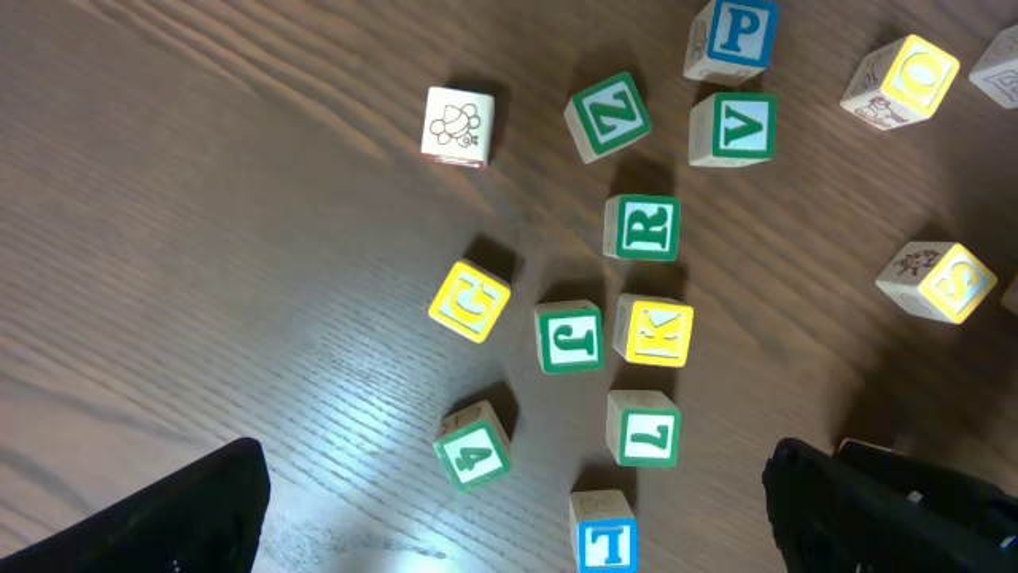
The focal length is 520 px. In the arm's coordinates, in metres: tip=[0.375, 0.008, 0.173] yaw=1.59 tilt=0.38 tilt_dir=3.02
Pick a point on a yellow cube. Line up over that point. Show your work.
Yellow cube: at (471, 296)
Where the gripper would land: (492, 332)
Gap right in the image ≈ -0.011 m
Gap up in the image ≈ 0.017 m
Image right, in the arm's axes = (cos(yaw), sin(yaw)) = (cos(1.59), sin(1.59)) = (-0.019, 1.000)
Image up, in the arm's axes = (-sin(yaw), cos(yaw)) = (-1.000, -0.019)
Move = gap right × image right + gap up × image up = -0.011 × (-0.019, 1.000) + 0.017 × (-1.000, -0.019) = (-0.017, -0.011) m
Goal = tip + move = (0.375, 0.008) + (-0.017, -0.011) = (0.358, -0.003) m
Distance to move = √((-0.017)² + (-0.011)²) = 0.02025 m
Already lined up (within 0.02 m)? 0.02025 ≥ 0.02, so no
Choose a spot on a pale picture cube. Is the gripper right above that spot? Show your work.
Pale picture cube: at (934, 279)
Where the gripper would land: (492, 332)
Gap right in the image ≈ 0.215 m
Gap up in the image ≈ 0.028 m
Image right, in the arm's axes = (cos(yaw), sin(yaw)) = (cos(1.59), sin(1.59)) = (-0.019, 1.000)
Image up, in the arm's axes = (-sin(yaw), cos(yaw)) = (-1.000, -0.019)
Move = gap right × image right + gap up × image up = 0.215 × (-0.019, 1.000) + 0.028 × (-1.000, -0.019) = (-0.032, 0.214) m
Goal = tip + move = (0.375, 0.008) + (-0.032, 0.214) = (0.343, 0.222) m
Distance to move = √((-0.032)² + 0.214²) = 0.216 m
Lined up (within 0.02 m)? 0.216 ≥ 0.02, so no
